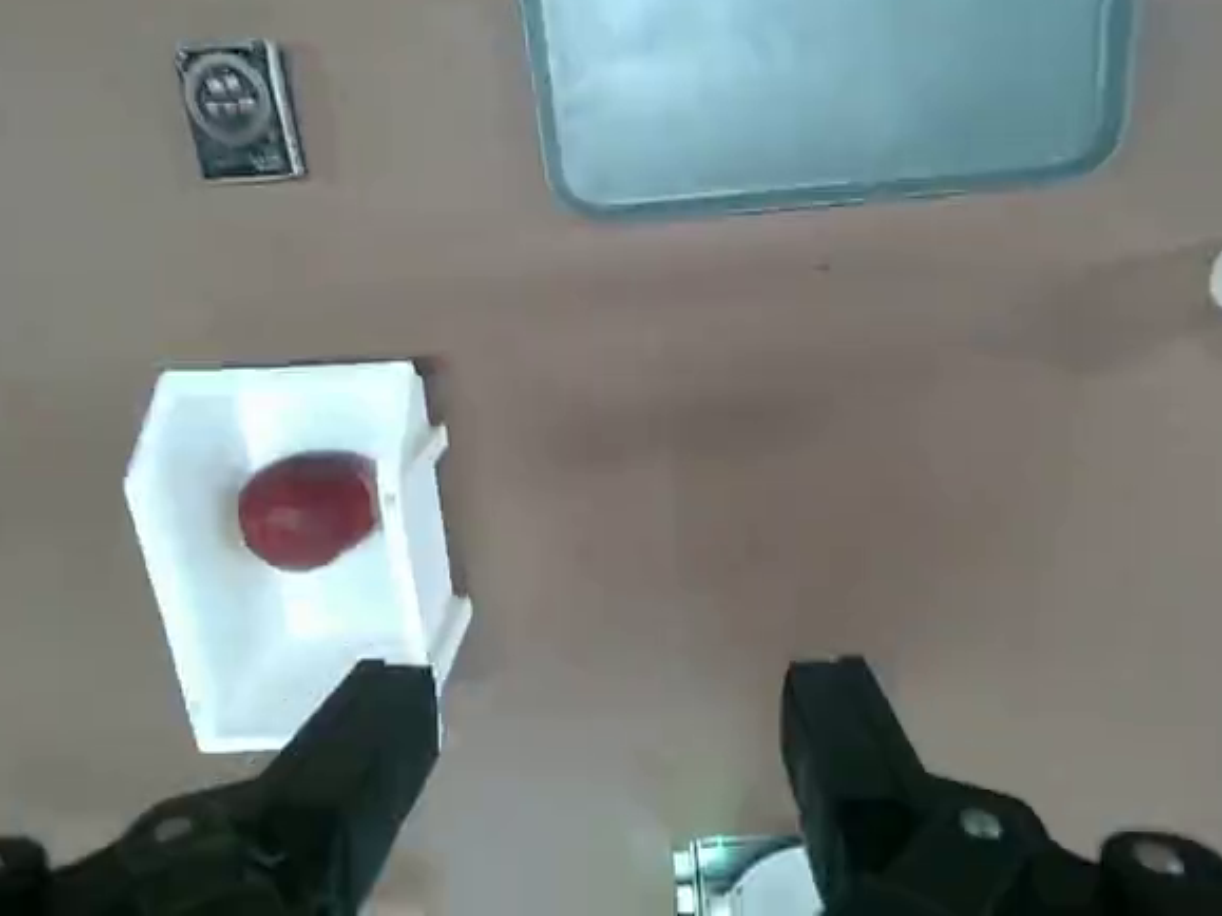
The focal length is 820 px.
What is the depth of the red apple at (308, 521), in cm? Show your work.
Physical size ≈ 7.3 cm
Opposite edges: (308, 454), (308, 568)
Size in the image = 568 − 454 = 114 px
Depth = focal length × physical size / size in the image = 820 × 7.3 / 114 = 52.5 cm
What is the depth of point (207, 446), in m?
0.51
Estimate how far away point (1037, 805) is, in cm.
67.0
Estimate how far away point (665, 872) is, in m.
0.69
